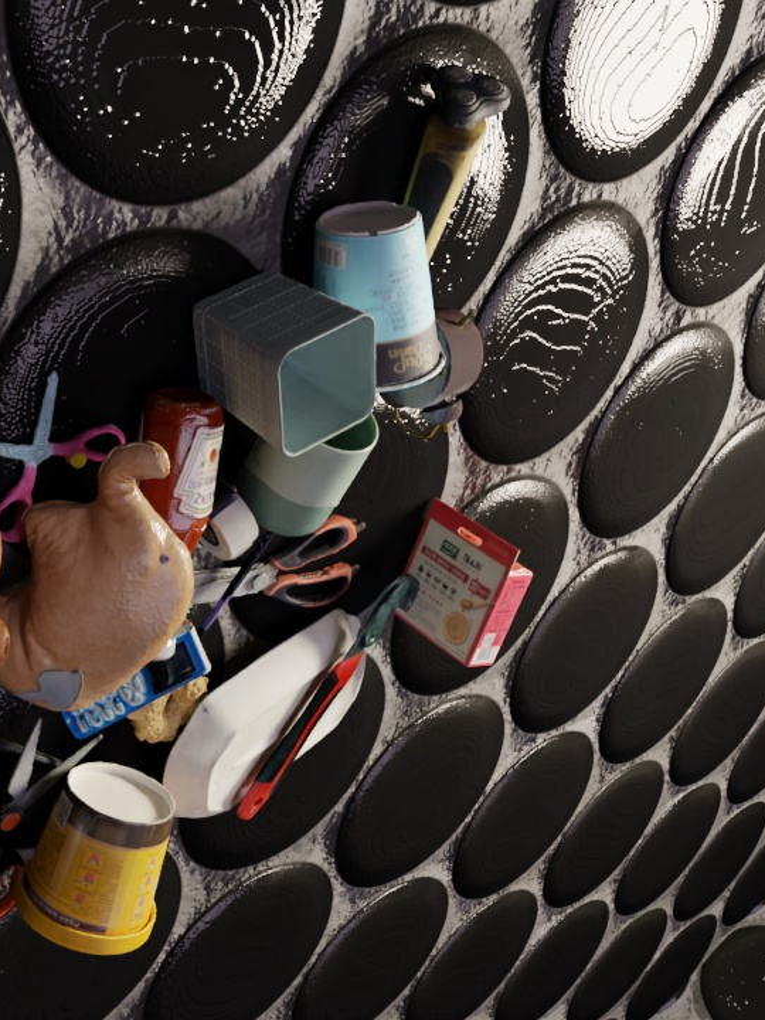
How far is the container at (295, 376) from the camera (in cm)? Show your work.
Edges: (284, 277), (284, 454)
True size across the line of sight ≈ 12.9 cm
Size in the image = 454 - 277 = 177 px
Focal length ≈ 1300 px
Distance from the camera = focal length * true size / size in the image = 1300 * 12.9 / 177 = 94.7 cm
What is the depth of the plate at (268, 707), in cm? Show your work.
Edges: (162, 777), (358, 627)
True size across the line of sight ≈ 22.8 cm
Size in the image = sqrt((358 - 162)^2 + (777 - 627)^2) = 247 px
Distance from the camera = focal length * true size / size in the image = 1300 * 22.8 / 247 = 120.0 cm
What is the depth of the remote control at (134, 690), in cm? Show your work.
Edges: (72, 736), (202, 644)
True size across the line of sight ≈ 12.7 cm
Size in the image = sqrt((202 - 72)^2 + (736 - 644)^2) = 159 px
Distance from the camera = focal length * true size / size in the image = 1300 * 12.7 / 159 = 103.8 cm
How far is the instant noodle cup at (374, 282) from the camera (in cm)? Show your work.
Edges: (360, 201), (390, 391)
True size across the line of sight ≈ 14.6 cm
Size in the image = sqrt((390 - 360)^2 + (391 - 201)^2) = 192 px
Distance from the camera = focal length * true size / size in the image = 1300 * 14.6 / 192 = 98.9 cm
